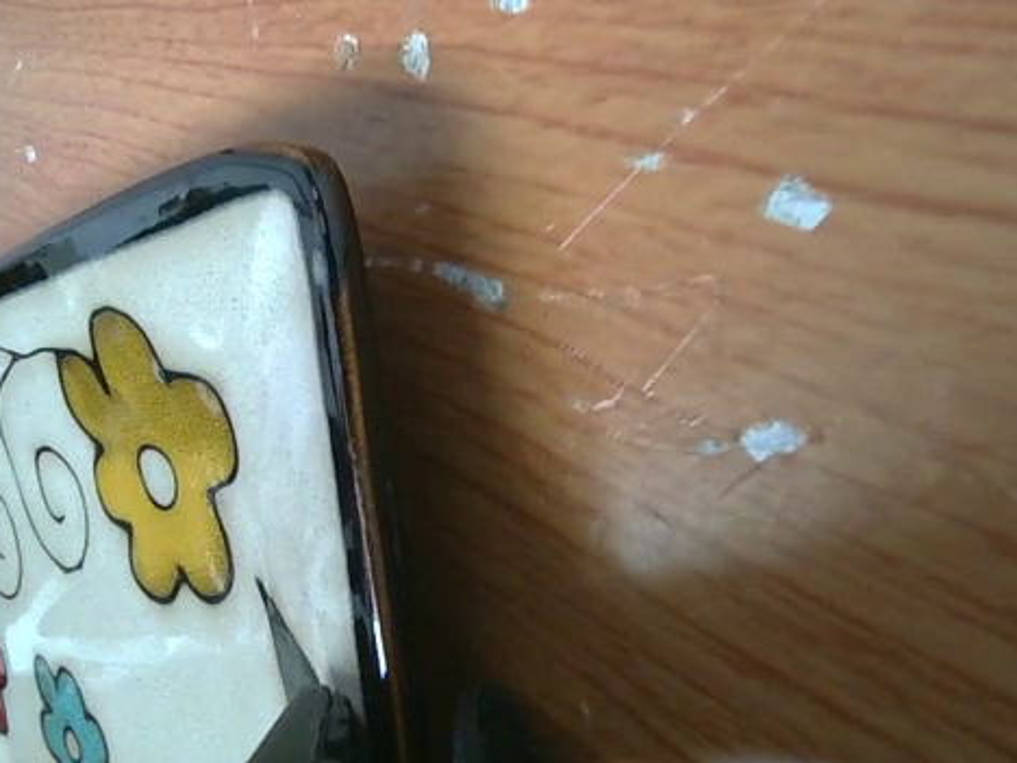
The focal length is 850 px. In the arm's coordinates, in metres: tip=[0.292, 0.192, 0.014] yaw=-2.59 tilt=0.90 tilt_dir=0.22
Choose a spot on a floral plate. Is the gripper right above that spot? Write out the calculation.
Floral plate: pixel (124, 429)
Spot straight below the gripper: (461, 696)
Offset right in the picture ≈ -0.067 m
Offset up in the picture ≈ 0.023 m
Picture right, in the arm's axes = (cos(yaw), sin(yaw)) = (cos(-2.59), sin(-2.59)) = (-0.852, -0.524)
Picture up, in the arm's axes = (-sin(yaw), cos(yaw)) = (0.524, -0.852)
Move = offset right × picture right + offset up × picture up = -0.067 × (-0.852, -0.524) + 0.023 × (0.524, -0.852) = (0.069, 0.016) m
Target = tip + move = (0.292, 0.192) + (0.069, 0.016) = (0.361, 0.208) m
Length of the move = √(0.069² + 0.016²) = 0.071 m
Lined up (within 0.02 m)? 0.071 ≥ 0.02, so no
